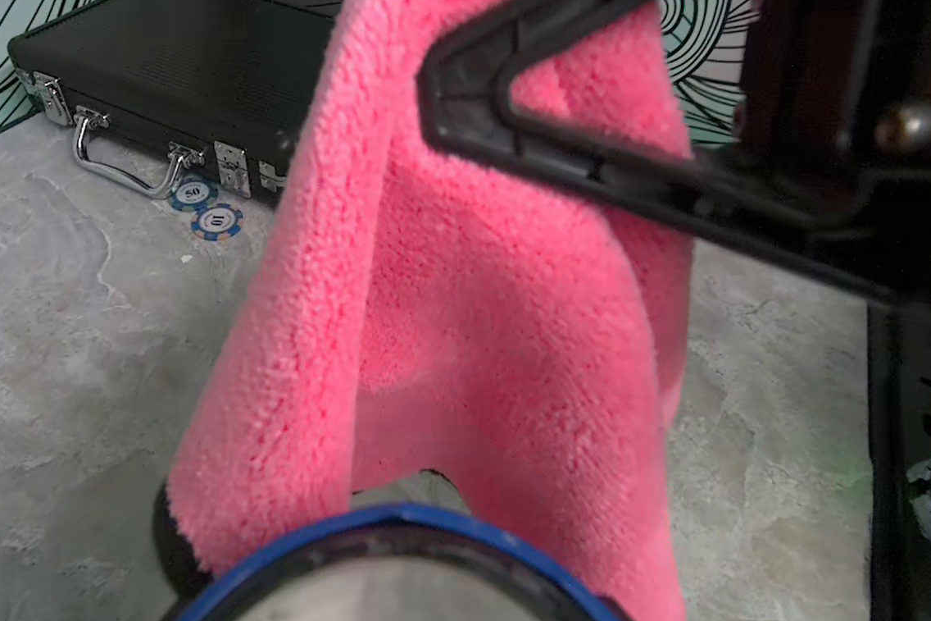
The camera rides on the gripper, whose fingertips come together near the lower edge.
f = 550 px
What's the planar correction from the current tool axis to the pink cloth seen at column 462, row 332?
Shift 0.013 m to the right and 0.037 m up.
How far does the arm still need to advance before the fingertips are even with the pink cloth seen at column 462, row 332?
0.028 m in the pointing direction.
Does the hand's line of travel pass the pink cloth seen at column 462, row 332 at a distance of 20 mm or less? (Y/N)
N
